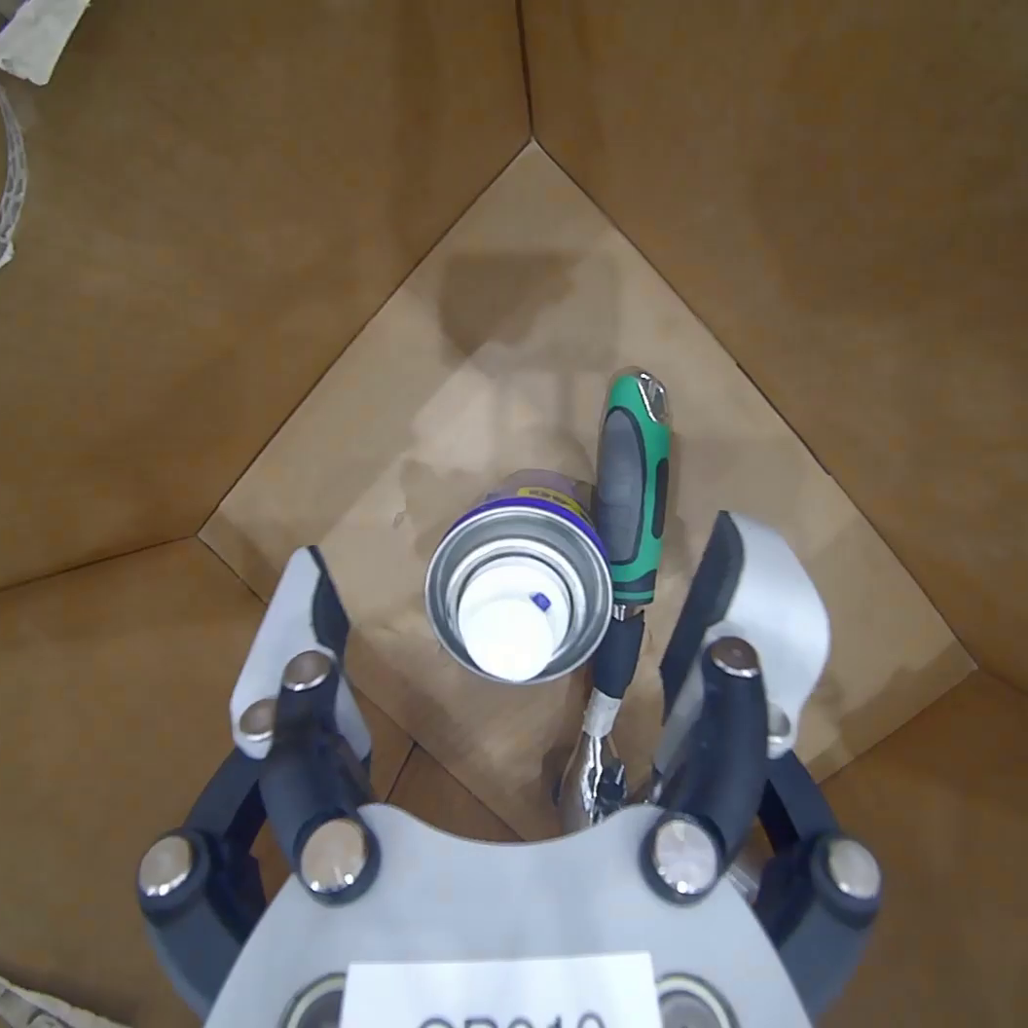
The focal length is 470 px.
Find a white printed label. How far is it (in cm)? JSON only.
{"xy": [608, 990], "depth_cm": 5.7}
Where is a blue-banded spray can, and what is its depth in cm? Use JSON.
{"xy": [518, 579], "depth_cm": 10.4}
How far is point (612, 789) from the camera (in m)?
0.205
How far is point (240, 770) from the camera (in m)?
0.081
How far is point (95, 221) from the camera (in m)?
0.080
